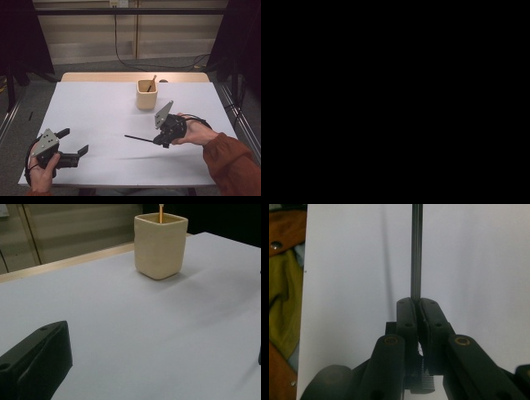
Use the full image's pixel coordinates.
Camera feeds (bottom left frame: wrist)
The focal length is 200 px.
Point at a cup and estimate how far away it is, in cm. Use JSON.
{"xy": [161, 245], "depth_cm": 35.8}
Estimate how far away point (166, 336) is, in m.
0.277
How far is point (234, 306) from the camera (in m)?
0.343
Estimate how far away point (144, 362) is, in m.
0.241
